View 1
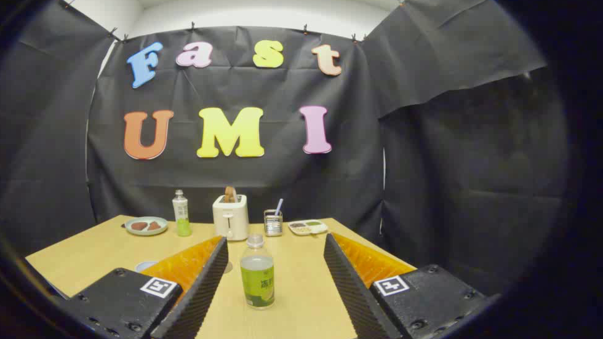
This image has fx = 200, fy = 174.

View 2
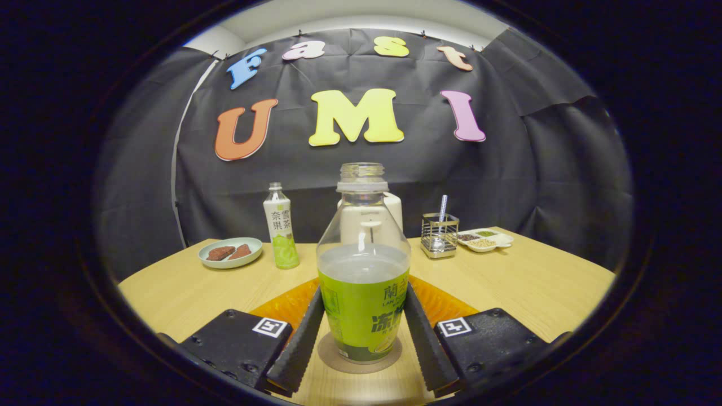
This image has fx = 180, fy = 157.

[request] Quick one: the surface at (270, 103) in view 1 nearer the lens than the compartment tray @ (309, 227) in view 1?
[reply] no
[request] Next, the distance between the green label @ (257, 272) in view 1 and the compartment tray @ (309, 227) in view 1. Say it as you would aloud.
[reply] fifty-one centimetres
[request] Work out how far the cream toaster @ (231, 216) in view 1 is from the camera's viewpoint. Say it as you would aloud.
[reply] sixty-five centimetres
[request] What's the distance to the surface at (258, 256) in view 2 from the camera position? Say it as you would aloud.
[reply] forty-one centimetres
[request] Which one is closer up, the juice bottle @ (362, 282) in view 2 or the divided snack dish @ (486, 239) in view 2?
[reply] the juice bottle
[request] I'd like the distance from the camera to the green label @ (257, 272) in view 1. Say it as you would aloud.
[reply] twenty-eight centimetres
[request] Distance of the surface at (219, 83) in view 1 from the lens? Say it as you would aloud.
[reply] ninety-two centimetres
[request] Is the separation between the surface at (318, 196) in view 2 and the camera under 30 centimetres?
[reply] no
